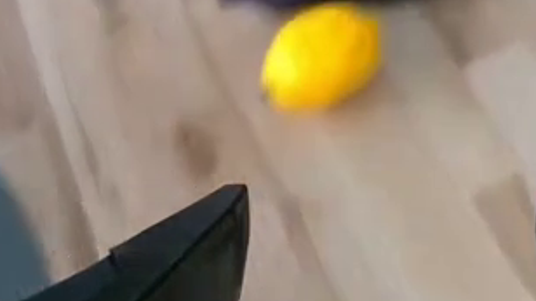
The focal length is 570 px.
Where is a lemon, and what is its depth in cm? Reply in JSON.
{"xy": [321, 60], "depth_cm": 28.6}
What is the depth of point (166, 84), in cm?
32.2
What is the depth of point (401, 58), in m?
0.332
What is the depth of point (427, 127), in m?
0.313
